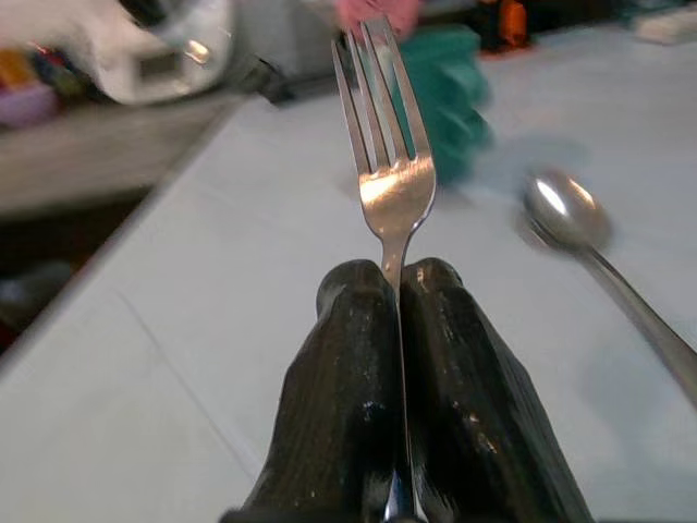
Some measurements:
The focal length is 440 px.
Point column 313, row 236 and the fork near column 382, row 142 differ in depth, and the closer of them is the fork near column 382, row 142.
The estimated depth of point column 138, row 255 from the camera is 31.8 cm.
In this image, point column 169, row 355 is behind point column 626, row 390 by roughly 6.0 cm.
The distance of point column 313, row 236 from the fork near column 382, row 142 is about 16.8 cm.
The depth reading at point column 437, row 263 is 9.1 cm.
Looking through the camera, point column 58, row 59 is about 99.0 cm away.
